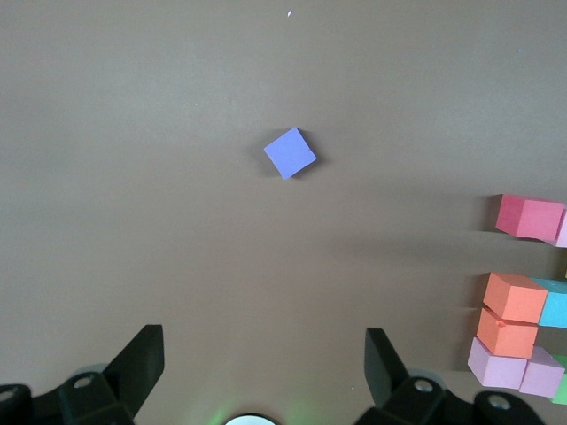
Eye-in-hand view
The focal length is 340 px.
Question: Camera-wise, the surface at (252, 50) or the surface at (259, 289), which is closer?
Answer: The nearer one is the surface at (252, 50).

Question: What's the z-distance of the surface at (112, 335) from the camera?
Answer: Approximately 68.6 centimetres.

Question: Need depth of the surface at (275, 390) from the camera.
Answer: Around 69.0 centimetres.

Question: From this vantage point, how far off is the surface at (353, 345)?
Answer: 65.8 centimetres, roughly.

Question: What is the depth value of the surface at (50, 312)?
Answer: About 68.4 centimetres.

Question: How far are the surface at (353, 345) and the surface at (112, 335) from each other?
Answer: Around 48.0 centimetres, point to point.

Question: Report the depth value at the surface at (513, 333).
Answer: The surface at (513, 333) sits about 57.1 centimetres away.

